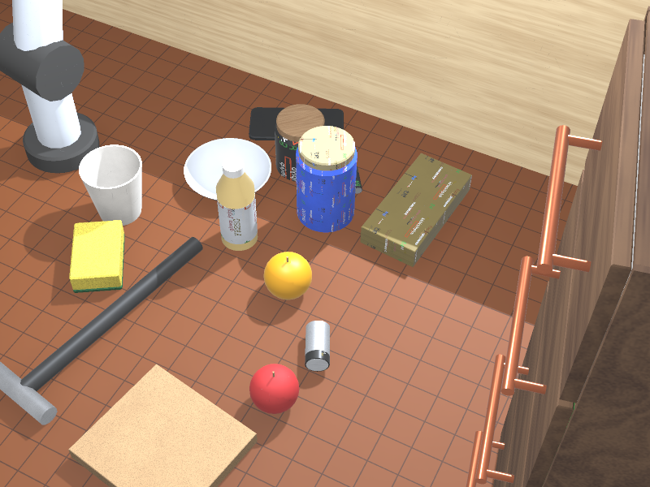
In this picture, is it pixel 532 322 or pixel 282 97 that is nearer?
pixel 532 322

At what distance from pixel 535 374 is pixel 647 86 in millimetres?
339

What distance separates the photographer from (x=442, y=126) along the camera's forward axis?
1670 millimetres

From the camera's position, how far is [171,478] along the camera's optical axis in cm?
113.0

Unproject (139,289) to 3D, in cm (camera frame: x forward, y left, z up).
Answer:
(131.2, 26.0, -6.4)

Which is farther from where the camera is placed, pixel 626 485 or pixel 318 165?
pixel 318 165

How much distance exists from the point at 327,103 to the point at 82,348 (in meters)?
0.61

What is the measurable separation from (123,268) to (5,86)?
483mm

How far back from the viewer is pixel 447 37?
60.25 inches

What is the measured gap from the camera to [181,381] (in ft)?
4.00

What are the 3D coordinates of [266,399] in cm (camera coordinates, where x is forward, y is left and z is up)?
(117.5, 7.4, -19.6)

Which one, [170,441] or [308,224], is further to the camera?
[308,224]

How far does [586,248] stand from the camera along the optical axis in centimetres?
69.0

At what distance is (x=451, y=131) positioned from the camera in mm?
1670

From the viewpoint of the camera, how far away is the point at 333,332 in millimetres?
1298

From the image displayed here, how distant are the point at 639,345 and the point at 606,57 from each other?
926 mm

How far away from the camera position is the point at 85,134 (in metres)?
1.50
